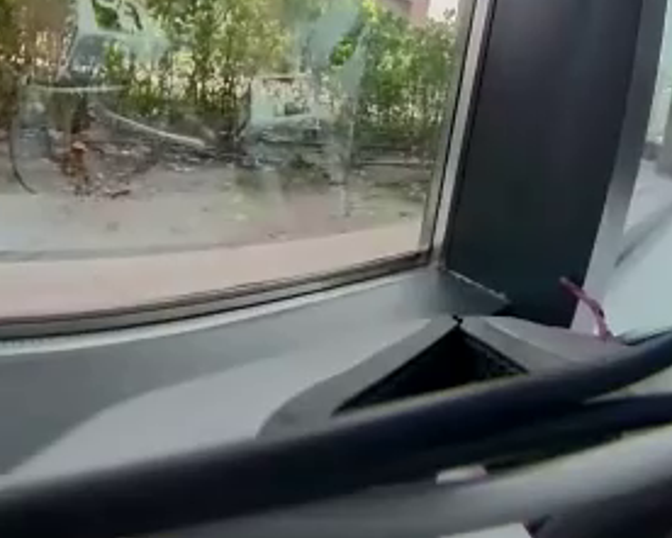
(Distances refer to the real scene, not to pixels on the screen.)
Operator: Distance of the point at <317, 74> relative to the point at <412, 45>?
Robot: The point at <412, 45> and the point at <317, 74> are 7.5 cm apart.
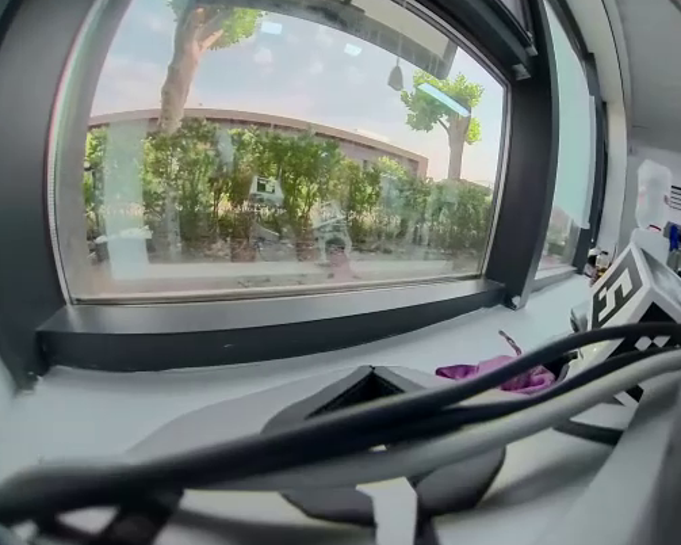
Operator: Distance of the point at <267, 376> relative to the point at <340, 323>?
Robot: The point at <340, 323> and the point at <267, 376> are 10.7 cm apart.
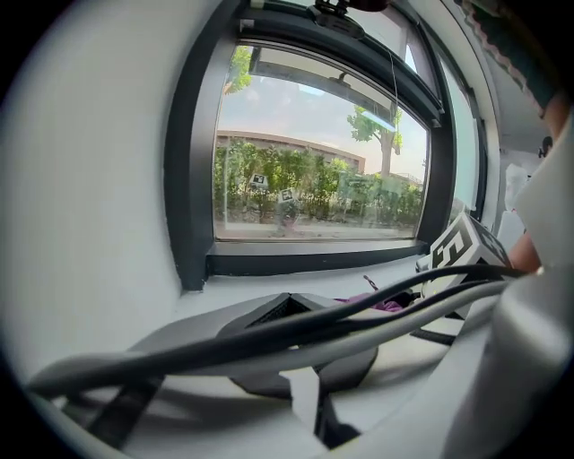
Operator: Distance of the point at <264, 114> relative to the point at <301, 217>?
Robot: The point at <301, 217> and the point at <264, 114> are 29.0 cm apart.
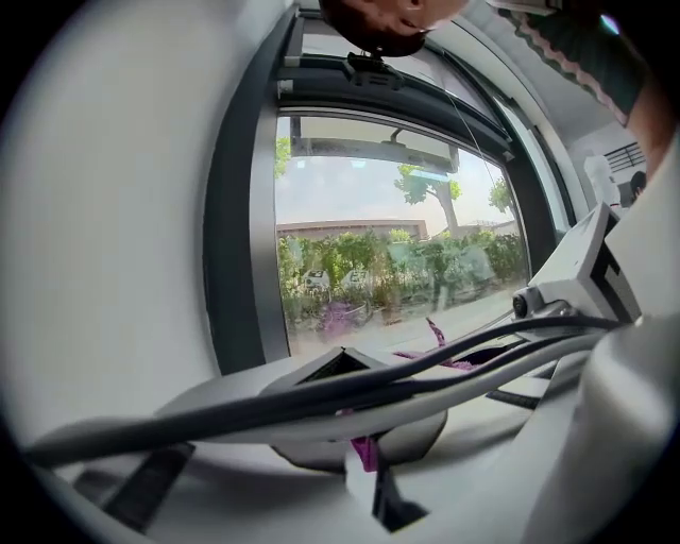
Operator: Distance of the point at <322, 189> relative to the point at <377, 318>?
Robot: The point at <377, 318> and the point at <322, 189> are 31.0 cm apart.
